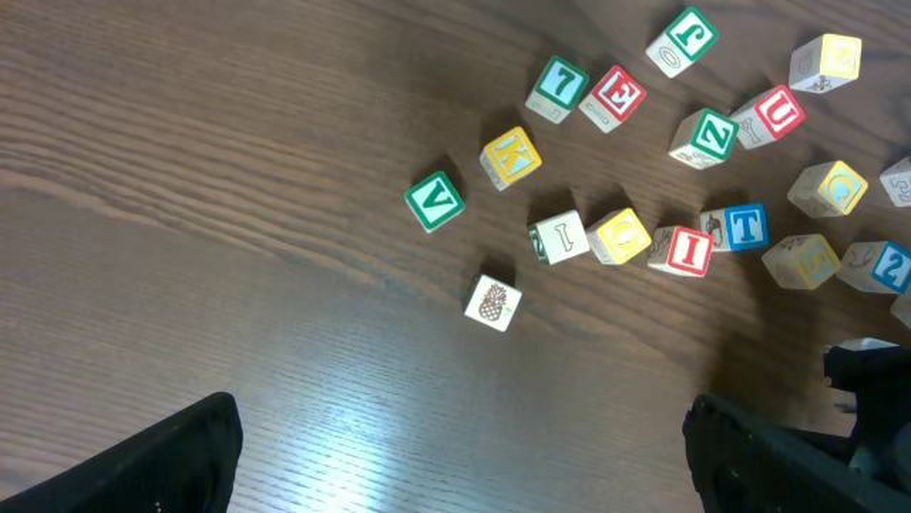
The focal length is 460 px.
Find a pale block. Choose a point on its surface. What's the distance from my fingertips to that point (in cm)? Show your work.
Where the fingertips would meet: pixel (454, 420), depth ≈ 9.5 cm
Pale block: pixel (494, 298), depth ≈ 31.0 cm
Forward = object depth - fingertip depth = 31.0 - 9.5 = 21.5 cm
Right of the fingertips ≈ 2.5 cm
Down from the fingertips ≈ -0.6 cm
Straight-line distance = sqrt(forward^2 + right^2 + down^2) = sqrt(21.5^2 + 2.5^2 + (-0.6)^2) = 21.7 cm
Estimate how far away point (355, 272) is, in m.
0.334
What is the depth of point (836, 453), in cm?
26.2
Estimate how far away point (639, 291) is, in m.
0.349
